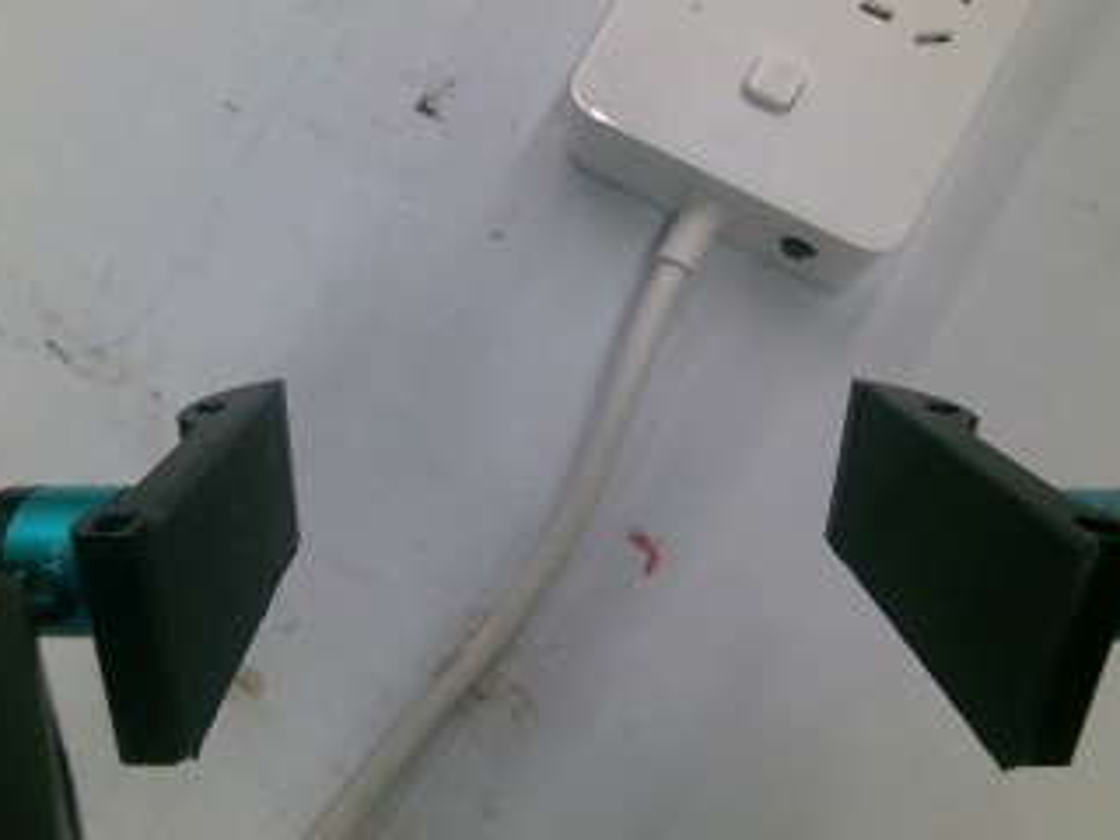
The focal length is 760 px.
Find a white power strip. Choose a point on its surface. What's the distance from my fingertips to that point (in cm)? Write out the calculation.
Where the fingertips would meet: pixel (566, 463), depth: about 11.2 cm
White power strip: pixel (782, 110), depth: about 17.4 cm
Ahead = object depth - fingertip depth = 17.4 - 11.2 = 6.2 cm
Right of the fingertips: about 5.6 cm
Down from the fingertips: about -7.8 cm
Total distance = sqrt(ahead^2 + right^2 + down^2) = sqrt(6.2^2 + 5.6^2 + (-7.8)^2) = 11.4 cm
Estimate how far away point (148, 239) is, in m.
0.217
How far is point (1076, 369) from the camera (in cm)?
18.8
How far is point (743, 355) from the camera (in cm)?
19.6
